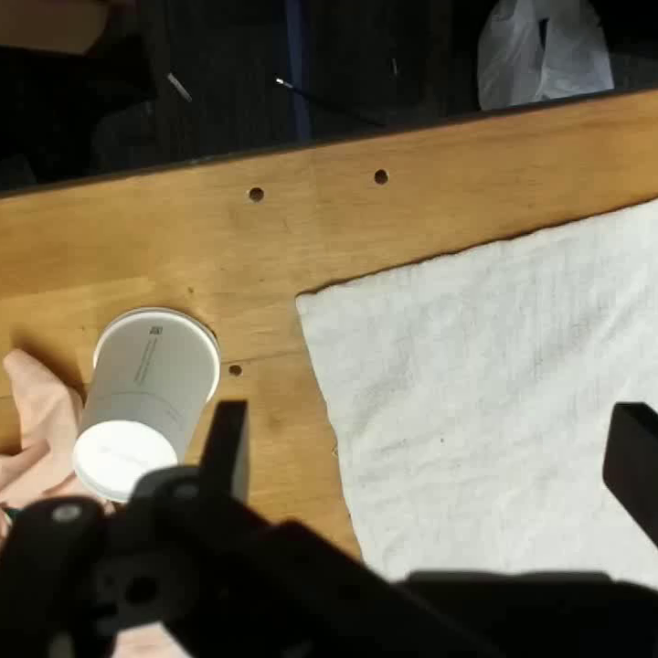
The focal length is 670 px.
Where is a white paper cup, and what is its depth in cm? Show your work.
Pixel: (157, 353)
Edges: (92, 381), (193, 429)
Size in pixels = sqrt((193 - 92)^2 + (429 - 381)^2) = 112 px
Actual size ≈ 7.0 cm
Depth = focal length * actual size / size in pixels = 670 * 7.0 / 112 = 41.9 cm
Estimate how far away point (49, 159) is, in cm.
120.1
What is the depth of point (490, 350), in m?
0.484
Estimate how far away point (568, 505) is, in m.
0.552
